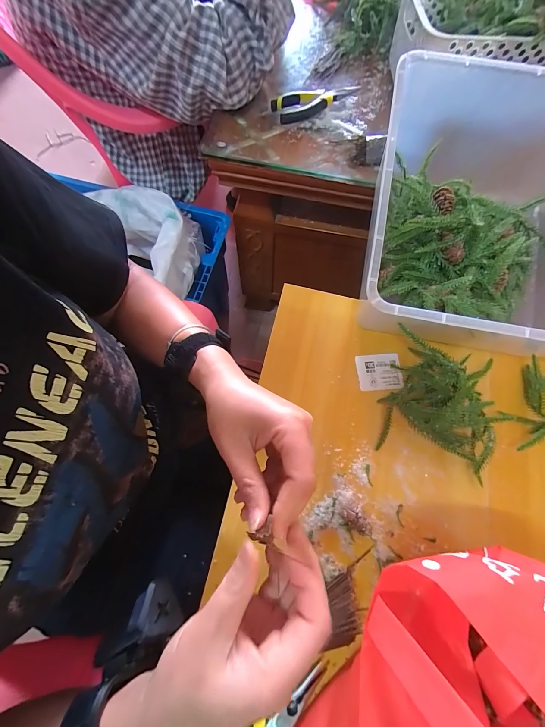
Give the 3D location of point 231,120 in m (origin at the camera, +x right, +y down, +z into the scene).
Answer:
(-0.069, -0.408, 0.501)

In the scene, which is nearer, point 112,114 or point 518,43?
point 518,43

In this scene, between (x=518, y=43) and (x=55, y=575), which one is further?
(x=518, y=43)

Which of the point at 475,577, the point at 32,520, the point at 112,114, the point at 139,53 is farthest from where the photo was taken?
the point at 112,114

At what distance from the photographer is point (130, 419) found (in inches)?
9.67

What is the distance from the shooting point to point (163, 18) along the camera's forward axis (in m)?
0.41

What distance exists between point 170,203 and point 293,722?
2.667 ft

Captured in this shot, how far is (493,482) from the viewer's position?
0.36m

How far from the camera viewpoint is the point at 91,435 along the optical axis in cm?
21.0

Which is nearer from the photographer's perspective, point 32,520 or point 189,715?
point 189,715

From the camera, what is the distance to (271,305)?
95.6 centimetres

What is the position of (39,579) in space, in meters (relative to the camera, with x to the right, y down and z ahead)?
(-0.144, 0.133, 0.184)

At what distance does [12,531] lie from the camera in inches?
6.92

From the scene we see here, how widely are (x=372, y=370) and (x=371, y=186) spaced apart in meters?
0.30

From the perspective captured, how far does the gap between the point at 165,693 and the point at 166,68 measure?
0.69 metres

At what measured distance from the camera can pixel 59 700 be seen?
0.23 metres

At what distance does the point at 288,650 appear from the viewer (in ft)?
0.51

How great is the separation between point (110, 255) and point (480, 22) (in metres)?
0.64

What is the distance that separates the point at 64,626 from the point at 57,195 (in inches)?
18.72

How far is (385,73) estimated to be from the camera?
0.55m

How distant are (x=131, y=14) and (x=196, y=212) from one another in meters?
0.35

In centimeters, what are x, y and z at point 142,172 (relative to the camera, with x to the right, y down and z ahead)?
(-30.9, -45.3, 70.6)

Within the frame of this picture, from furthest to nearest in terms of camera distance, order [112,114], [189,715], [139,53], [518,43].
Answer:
[112,114] → [139,53] → [518,43] → [189,715]
